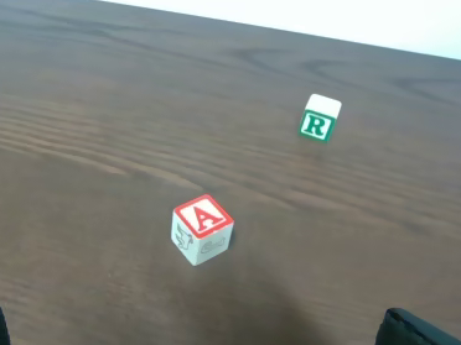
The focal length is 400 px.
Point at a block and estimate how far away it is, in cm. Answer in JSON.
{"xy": [203, 223], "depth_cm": 26.1}
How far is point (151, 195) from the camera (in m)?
0.317
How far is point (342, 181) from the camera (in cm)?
34.8
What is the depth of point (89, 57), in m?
0.471
